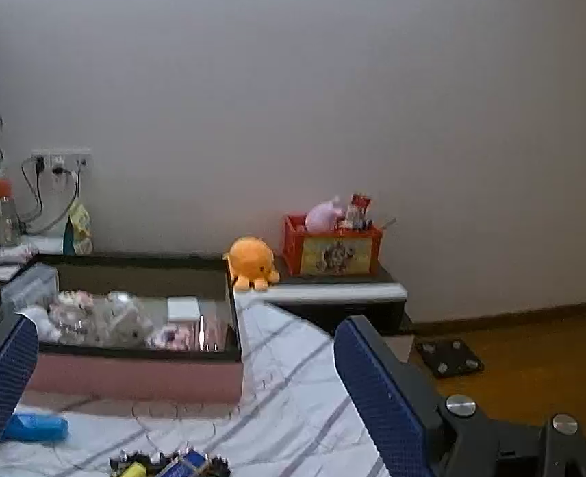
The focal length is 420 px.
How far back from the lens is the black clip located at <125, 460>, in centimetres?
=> It's about 27.8 centimetres away.
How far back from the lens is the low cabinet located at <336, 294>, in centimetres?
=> It's about 133.4 centimetres away.
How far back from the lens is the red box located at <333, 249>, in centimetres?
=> It's about 144.4 centimetres away.
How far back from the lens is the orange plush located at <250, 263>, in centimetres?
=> It's about 131.4 centimetres away.
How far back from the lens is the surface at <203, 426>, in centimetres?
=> It's about 33.6 centimetres away.
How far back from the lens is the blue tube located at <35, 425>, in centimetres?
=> It's about 27.4 centimetres away.
